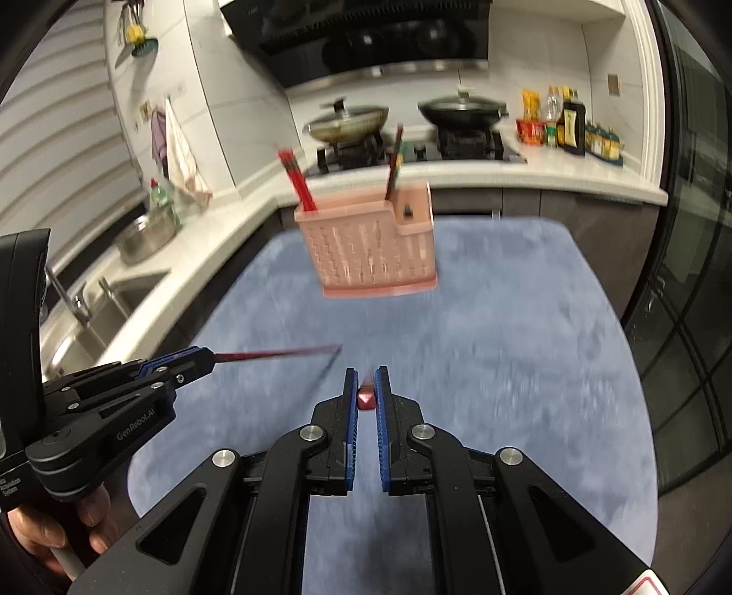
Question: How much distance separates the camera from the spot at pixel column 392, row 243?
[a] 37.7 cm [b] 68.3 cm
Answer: a

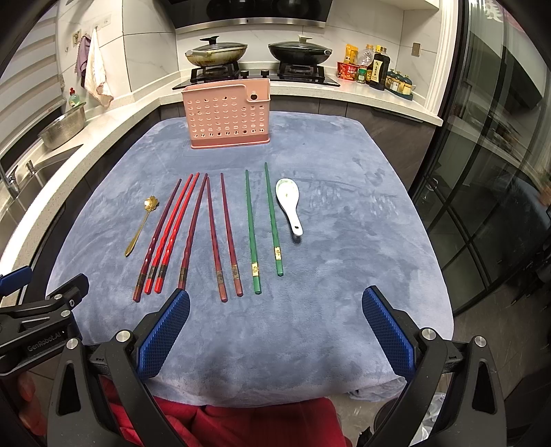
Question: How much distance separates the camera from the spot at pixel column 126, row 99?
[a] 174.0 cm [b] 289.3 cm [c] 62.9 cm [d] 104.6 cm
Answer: c

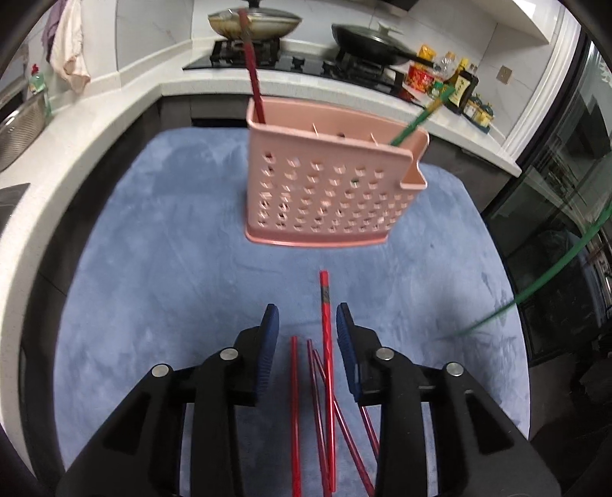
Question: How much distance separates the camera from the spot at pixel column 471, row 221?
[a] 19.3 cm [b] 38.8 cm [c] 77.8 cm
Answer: b

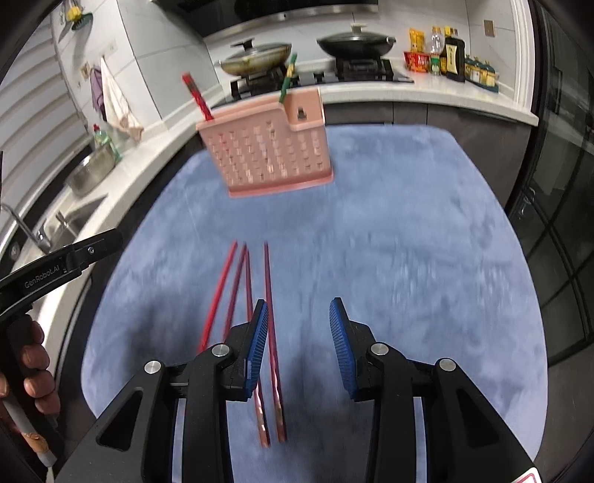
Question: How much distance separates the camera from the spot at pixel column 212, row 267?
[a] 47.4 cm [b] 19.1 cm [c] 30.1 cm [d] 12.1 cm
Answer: c

